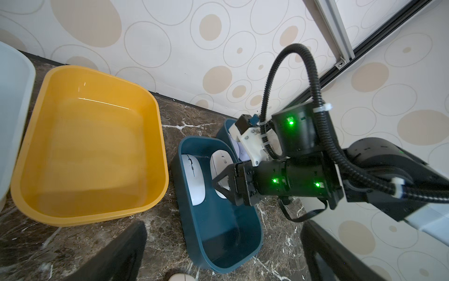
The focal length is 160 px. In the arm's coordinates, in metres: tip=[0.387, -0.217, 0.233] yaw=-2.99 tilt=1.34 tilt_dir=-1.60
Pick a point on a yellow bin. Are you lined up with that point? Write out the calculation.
Yellow bin: at (97, 146)
Going straight down, the gripper lands at: (123, 278)
Gap right in the picture ≈ -0.117 m
Gap up in the picture ≈ 0.161 m
Picture right, in the arm's axes = (cos(yaw), sin(yaw)) = (cos(-2.99), sin(-2.99)) = (-0.989, -0.151)
Picture up, in the arm's axes = (-sin(yaw), cos(yaw)) = (0.151, -0.989)
Move = gap right · picture right + gap up · picture up = -0.117 · (-0.989, -0.151) + 0.161 · (0.151, -0.989) = (0.140, -0.142) m
Goal = tip + move = (0.387, -0.217) + (0.140, -0.142) = (0.527, -0.359) m
Length of the move = √(0.140² + (-0.142)²) = 0.199 m
Lined up (within 0.02 m)? 0.199 ≥ 0.02, so no
